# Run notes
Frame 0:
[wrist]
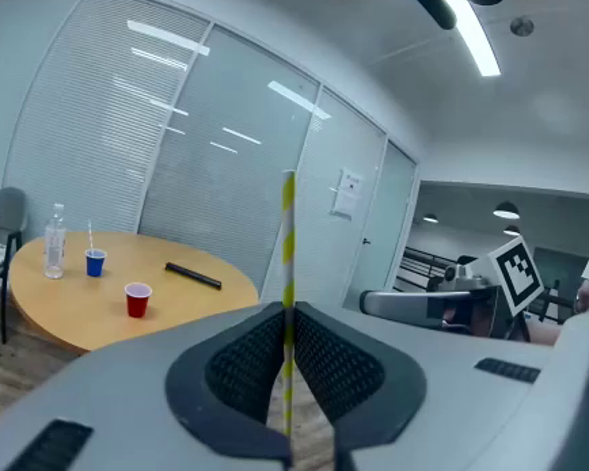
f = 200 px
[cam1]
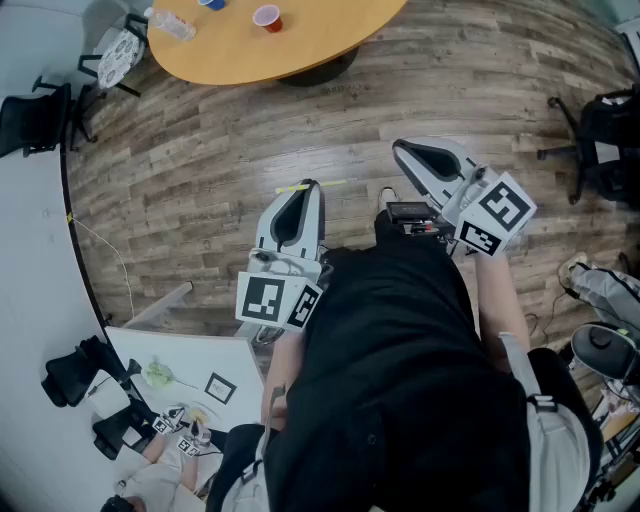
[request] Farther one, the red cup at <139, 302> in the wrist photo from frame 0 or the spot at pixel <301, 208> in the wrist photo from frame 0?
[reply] The spot at pixel <301, 208> in the wrist photo from frame 0.
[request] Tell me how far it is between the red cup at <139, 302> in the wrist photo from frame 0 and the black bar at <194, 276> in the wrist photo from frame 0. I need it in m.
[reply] 0.36 meters.
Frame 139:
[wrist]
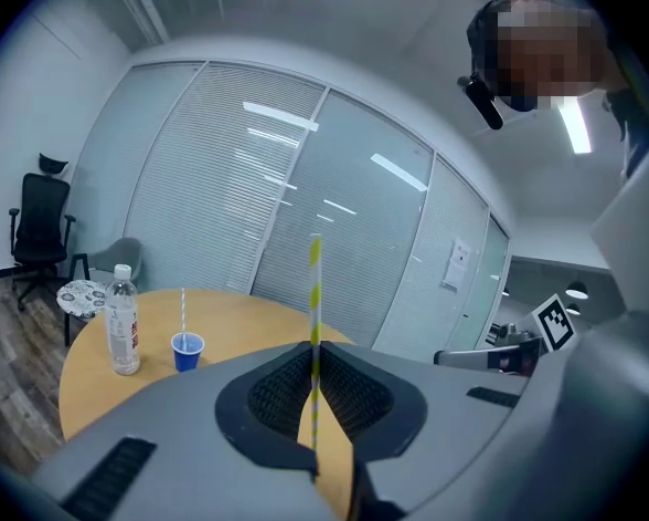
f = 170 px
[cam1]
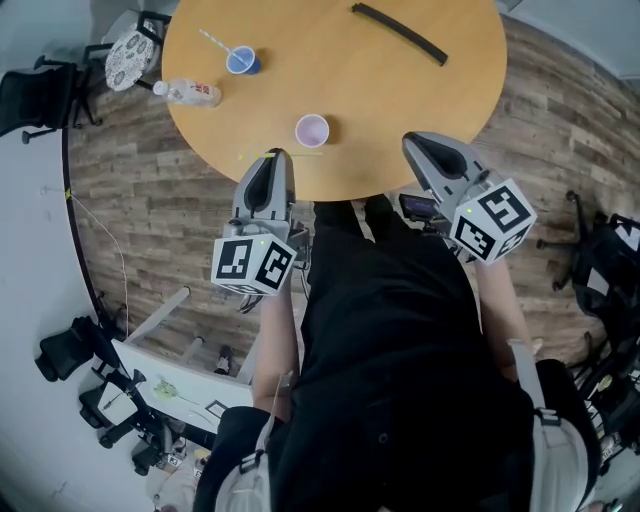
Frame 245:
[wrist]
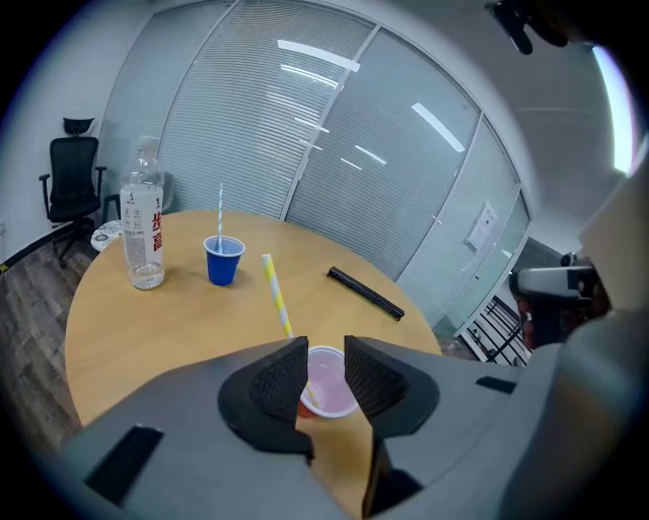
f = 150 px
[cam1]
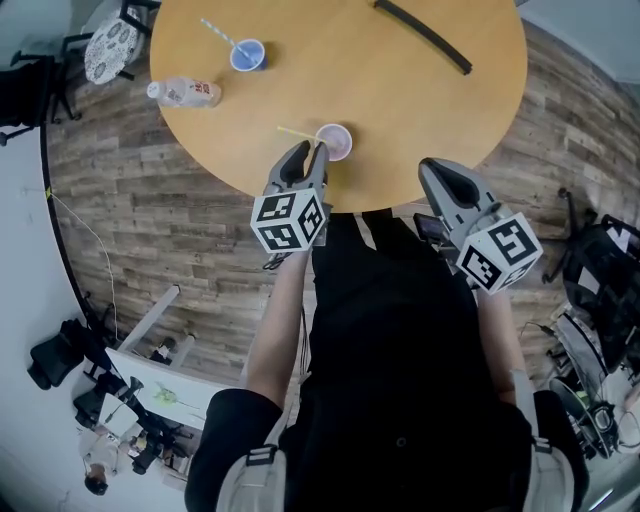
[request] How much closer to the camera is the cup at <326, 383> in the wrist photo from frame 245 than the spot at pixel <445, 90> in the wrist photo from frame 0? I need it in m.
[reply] 1.98 meters.
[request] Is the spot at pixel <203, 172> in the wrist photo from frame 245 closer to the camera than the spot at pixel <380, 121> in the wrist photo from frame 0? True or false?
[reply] True.
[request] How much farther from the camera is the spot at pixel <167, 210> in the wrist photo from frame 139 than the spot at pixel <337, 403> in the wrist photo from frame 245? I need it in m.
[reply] 0.70 meters.
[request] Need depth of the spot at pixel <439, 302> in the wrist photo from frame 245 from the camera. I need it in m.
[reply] 1.53 meters.
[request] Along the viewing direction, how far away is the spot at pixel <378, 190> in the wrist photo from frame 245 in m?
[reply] 0.94 meters.
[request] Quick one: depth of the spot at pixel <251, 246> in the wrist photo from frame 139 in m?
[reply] 1.01 meters.
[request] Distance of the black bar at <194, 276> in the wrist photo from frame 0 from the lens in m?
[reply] 0.82 meters.
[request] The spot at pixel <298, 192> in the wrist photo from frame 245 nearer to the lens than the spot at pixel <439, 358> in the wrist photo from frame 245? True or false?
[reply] False.
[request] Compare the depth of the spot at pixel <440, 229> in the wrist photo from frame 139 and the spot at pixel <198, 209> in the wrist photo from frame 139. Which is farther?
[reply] The spot at pixel <440, 229> in the wrist photo from frame 139.
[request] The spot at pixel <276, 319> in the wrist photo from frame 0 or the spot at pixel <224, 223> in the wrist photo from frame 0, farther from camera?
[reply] The spot at pixel <224, 223> in the wrist photo from frame 0.
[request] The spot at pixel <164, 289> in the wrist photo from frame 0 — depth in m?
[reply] 0.67 meters.
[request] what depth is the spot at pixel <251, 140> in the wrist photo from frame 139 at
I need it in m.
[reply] 0.92 meters.
